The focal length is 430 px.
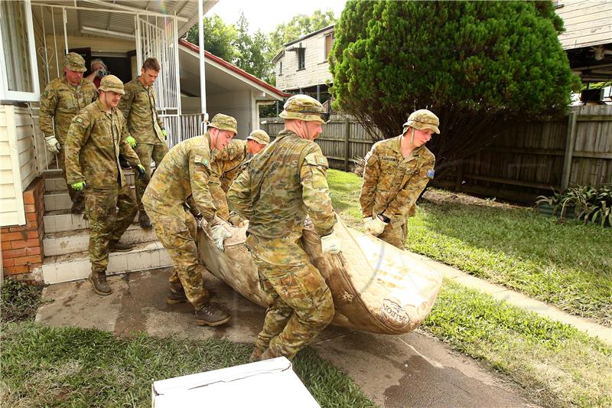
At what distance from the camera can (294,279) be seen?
2.77 m

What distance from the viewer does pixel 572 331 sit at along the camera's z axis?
3764 millimetres

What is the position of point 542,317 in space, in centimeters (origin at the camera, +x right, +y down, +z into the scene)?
(222, 106, 402)

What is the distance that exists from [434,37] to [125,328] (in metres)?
7.07

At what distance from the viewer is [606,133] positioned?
303 inches

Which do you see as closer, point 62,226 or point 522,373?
point 522,373

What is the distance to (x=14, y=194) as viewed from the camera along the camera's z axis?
13.8 ft

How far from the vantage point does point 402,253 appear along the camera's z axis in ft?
11.7

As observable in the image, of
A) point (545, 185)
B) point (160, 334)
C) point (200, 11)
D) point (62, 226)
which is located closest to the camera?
point (160, 334)

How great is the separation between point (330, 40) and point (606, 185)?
16.9 meters

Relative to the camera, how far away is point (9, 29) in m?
4.93

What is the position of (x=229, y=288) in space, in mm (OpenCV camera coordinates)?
(-830, 916, 4621)

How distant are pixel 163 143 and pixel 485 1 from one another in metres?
6.18

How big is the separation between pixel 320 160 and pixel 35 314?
3196 millimetres

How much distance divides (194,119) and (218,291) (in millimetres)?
4159

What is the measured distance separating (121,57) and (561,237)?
8766 millimetres

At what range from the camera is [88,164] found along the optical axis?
4383 millimetres

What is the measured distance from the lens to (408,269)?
3365 millimetres

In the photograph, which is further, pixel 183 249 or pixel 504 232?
pixel 504 232

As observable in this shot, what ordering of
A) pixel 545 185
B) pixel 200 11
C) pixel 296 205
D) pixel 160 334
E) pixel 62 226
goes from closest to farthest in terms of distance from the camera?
pixel 296 205 < pixel 160 334 < pixel 62 226 < pixel 200 11 < pixel 545 185

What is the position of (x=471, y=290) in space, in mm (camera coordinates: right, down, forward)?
(1801, 940, 4656)

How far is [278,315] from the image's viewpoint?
122 inches

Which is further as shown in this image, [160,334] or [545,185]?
[545,185]
